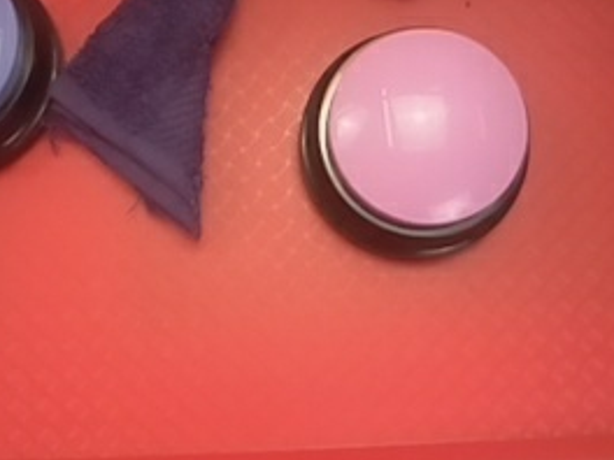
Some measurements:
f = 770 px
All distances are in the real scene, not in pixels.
- need distance point (87, 249) to point (245, 277)
A rough figure will do. Answer in a sentence.
- The distance is about 6 centimeters.
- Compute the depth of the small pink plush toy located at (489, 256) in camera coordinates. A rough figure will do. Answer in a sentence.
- I can't find the small pink plush toy in this picture.
- How far is point (433, 56) located from point (596, 52)? A rough figure will do. Tell me briefly.
- ~9 centimeters
- Where in the image do you see a dark purple-navy rag, and how far from the camera (in centimeters)?
- (154, 80), 30 centimeters
